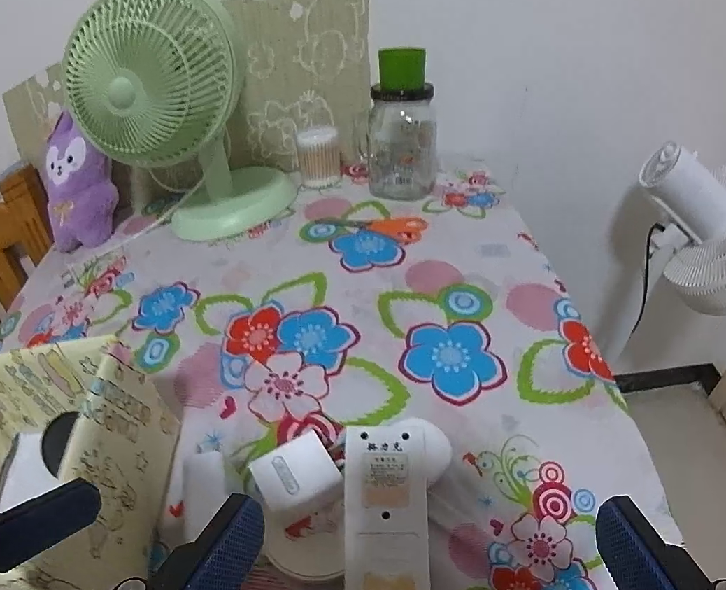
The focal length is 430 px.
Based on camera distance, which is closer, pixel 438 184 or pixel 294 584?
pixel 294 584

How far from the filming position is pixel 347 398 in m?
0.301

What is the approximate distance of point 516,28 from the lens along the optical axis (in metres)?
0.504

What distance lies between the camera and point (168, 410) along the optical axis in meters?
0.280

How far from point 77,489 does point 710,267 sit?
722 mm

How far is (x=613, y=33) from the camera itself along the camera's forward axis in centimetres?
48.7

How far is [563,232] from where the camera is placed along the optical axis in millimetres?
724

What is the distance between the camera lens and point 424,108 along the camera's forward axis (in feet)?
1.508

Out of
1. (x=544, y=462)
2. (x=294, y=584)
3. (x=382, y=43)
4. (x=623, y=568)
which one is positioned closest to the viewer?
(x=623, y=568)

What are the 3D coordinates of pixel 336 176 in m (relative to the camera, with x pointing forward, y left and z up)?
(0.584, 0.039, 0.164)

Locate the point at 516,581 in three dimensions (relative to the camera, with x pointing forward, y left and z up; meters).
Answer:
(0.186, -0.081, -0.155)

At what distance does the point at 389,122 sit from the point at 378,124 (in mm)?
14

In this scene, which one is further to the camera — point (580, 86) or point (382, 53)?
point (580, 86)

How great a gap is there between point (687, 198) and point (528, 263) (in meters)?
0.321

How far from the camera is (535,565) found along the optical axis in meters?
0.193

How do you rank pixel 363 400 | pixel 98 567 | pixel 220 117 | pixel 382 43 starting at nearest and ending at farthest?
pixel 98 567, pixel 363 400, pixel 220 117, pixel 382 43

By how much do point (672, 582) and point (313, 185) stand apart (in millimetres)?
579

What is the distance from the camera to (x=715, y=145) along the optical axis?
57.9 cm

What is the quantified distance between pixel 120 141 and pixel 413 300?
352 millimetres

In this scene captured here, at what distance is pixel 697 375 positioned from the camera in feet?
3.480

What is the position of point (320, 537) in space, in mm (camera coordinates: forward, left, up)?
(216, 28, -134)

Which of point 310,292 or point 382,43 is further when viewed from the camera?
point 382,43

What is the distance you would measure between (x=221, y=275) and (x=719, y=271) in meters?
0.655
